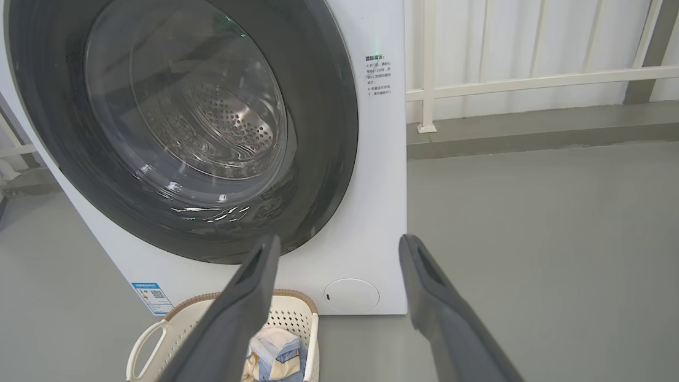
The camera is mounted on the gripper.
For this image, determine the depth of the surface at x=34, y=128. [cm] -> 40.6cm
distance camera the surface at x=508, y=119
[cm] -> 121.8cm
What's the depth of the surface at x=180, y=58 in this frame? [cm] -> 40.6cm
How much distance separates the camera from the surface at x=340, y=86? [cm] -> 33.1cm
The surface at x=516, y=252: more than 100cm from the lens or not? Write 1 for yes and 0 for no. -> 0
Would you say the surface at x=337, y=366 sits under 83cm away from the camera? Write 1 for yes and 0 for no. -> 1
